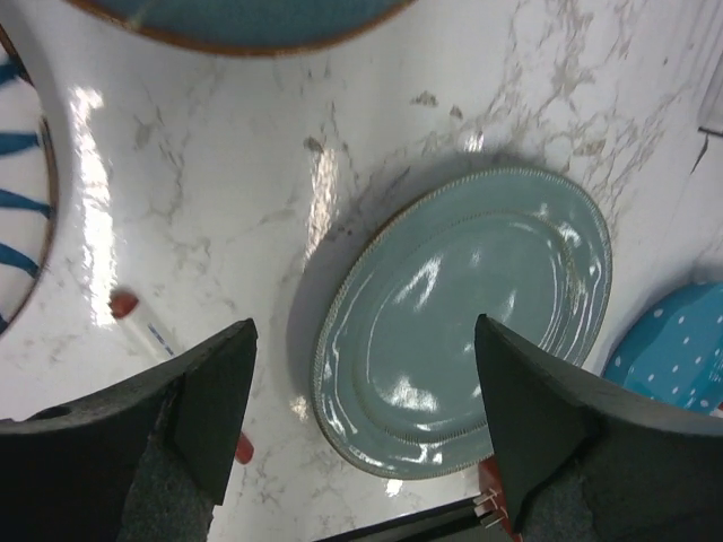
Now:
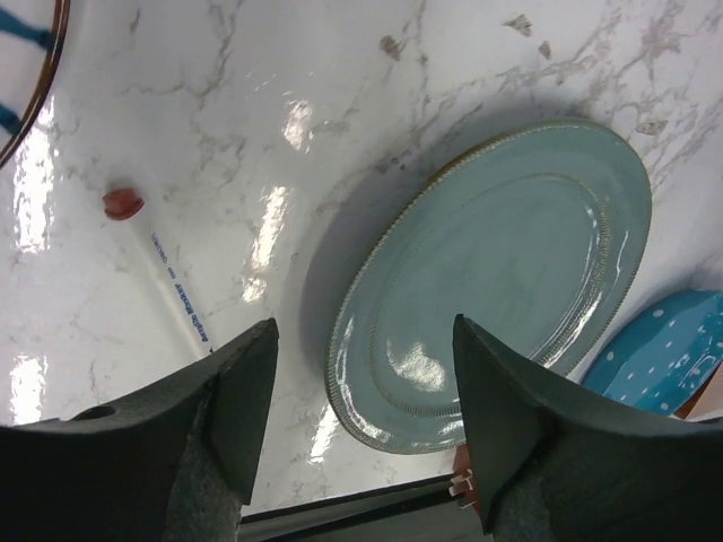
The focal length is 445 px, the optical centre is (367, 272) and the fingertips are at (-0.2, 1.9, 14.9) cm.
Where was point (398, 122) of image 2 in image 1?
[335, 199]
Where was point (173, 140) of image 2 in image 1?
[153, 251]
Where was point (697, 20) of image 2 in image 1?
[603, 53]
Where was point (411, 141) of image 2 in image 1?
[352, 211]
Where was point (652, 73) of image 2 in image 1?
[573, 105]
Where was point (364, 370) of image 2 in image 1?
[354, 408]
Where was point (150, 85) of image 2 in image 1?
[129, 216]
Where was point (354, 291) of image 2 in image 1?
[327, 336]
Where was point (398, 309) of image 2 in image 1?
[376, 348]
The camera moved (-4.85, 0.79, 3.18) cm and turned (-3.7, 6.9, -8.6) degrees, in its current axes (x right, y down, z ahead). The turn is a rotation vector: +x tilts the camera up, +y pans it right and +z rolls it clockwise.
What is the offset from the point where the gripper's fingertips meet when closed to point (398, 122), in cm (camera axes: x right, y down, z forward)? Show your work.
Match in image 1: (335, 199)
Lens distortion: small
Corrected for the turn = (335, 199) rotated by (3.7, -6.9, 8.6) degrees = (294, 160)
Disparity in x = 294 - 398 = -104 px
Pixels from centre = 294 - 367 = -73 px
Depth = (focal length * move right - pixels from centre * move ahead) / disparity = (445 * (-4.85) - (-73) * 3.18) / (-104) = (-2158.25 - (-232.14)) / (-104) = -1926.11 / (-104) = 18.5 cm
Right of the camera = (x - centre x) * depth / focal length = (398 - 367) * 18.5 / 445 = 1.3 cm
Down from the camera = (y - centre y) * depth / focal length = (122 - 272) * 18.5 / 445 = -6.2 cm
From the fingertips = (right, down, depth) - fingertips = (1.3, -6.2, 18.5) - (-0.2, 1.9, 14.9) = (1.5, -8.1, 3.6) cm
Between the fingers? no
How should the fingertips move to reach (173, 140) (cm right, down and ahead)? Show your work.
Match in image 1: (153, 251)
Lens distortion: small
Corrected for the turn = (153, 251) rotated by (3.7, -6.9, 8.6) degrees = (89, 181)
Disparity in x = 89 - 173 = -84 px
Pixels from centre = 89 - 367 = -278 px
Depth = (focal length * move right - pixels from centre * move ahead) / disparity = (445 * (-4.85) - (-278) * 3.18) / (-84) = (-2158.25 - (-884.04)) / (-84) = -1274.21 / (-84) = 15.2 cm
Right of the camera = (x - centre x) * depth / focal length = (173 - 367) * 15.2 / 445 = -6.6 cm
Down from the camera = (y - centre y) * depth / focal length = (140 - 272) * 15.2 / 445 = -4.5 cm
From the fingertips = (right, down, depth) - fingertips = (-6.6, -4.5, 15.2) - (-0.2, 1.9, 14.9) = (-6.4, -6.4, 0.3) cm
Between the fingers? no
